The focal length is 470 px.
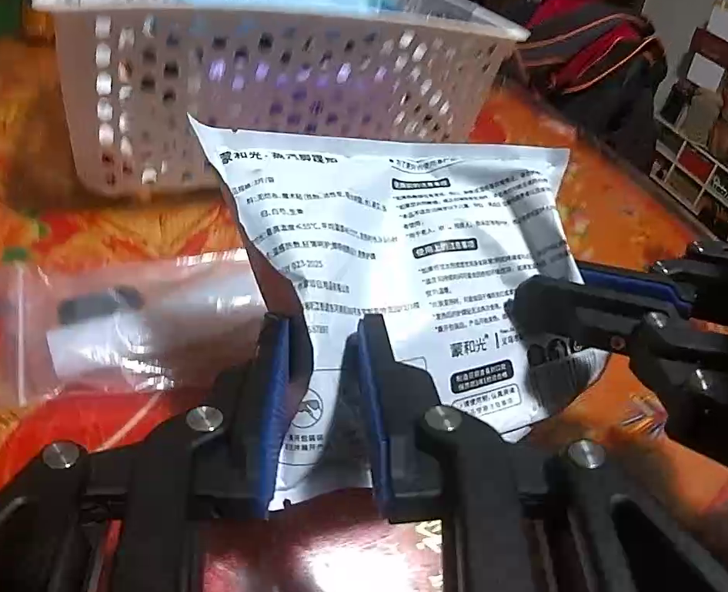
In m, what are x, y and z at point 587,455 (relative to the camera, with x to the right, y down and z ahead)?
(0.038, 0.028, 0.071)

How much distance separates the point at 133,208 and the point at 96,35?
108 millimetres

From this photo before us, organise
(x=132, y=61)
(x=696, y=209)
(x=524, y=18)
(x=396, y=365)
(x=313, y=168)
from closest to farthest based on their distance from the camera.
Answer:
1. (x=396, y=365)
2. (x=313, y=168)
3. (x=132, y=61)
4. (x=524, y=18)
5. (x=696, y=209)

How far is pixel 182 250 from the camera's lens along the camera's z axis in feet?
0.777

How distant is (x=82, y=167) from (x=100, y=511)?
0.223 meters

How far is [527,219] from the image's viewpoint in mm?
159

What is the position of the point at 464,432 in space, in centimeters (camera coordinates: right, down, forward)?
(1.7, 2.4, 7.9)

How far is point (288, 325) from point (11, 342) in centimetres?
13.0

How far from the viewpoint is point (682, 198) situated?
2.322 m

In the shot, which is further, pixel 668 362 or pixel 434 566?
pixel 434 566

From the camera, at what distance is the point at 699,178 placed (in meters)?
2.205

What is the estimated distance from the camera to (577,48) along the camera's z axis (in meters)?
0.750

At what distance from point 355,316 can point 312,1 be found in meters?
0.218

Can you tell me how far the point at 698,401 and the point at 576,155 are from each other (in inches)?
17.08

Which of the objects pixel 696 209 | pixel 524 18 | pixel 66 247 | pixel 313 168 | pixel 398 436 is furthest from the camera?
pixel 696 209

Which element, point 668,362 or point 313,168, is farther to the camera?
point 313,168

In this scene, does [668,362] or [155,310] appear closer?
[668,362]

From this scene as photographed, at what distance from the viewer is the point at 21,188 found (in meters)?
0.235

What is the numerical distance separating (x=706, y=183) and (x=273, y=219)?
2.923m

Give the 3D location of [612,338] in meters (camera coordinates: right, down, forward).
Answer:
(0.073, 0.015, 0.127)

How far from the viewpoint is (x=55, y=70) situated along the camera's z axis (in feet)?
1.164

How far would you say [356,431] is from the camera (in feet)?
0.402

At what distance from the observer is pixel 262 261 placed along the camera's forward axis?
0.123m
